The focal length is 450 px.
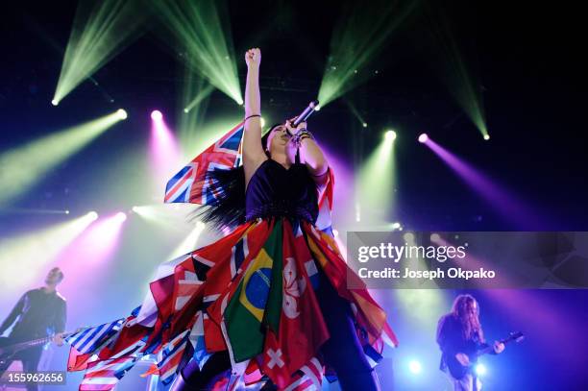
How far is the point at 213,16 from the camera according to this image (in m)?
5.66

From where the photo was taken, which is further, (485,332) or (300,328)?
(485,332)

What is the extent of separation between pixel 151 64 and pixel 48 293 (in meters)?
3.45

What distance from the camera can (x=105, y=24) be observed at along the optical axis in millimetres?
5797

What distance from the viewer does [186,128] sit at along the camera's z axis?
735 cm

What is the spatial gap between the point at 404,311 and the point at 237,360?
22.7ft

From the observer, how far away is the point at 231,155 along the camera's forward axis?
2.24 m

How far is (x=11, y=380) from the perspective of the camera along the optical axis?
516cm

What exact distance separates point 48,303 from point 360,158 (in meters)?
5.07

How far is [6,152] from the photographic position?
6867mm

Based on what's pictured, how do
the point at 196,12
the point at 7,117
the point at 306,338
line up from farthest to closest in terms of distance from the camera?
1. the point at 7,117
2. the point at 196,12
3. the point at 306,338

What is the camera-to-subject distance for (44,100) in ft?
22.5

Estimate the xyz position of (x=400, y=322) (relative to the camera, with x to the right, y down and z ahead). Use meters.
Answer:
(1.80, 2.15, 7.69)

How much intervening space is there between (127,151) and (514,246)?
626 cm

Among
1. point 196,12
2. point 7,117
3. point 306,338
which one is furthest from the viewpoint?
point 7,117

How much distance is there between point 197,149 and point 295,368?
6350mm

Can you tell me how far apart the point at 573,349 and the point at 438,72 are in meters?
4.35

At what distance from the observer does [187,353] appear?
1496 millimetres

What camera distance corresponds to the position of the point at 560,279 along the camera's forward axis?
641 cm

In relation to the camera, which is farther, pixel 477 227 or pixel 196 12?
pixel 477 227

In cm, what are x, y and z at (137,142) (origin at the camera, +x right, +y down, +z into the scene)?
(-254, -86, 739)

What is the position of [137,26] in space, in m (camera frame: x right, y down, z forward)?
(-2.01, -2.17, 5.85)

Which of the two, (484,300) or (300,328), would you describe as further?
(484,300)
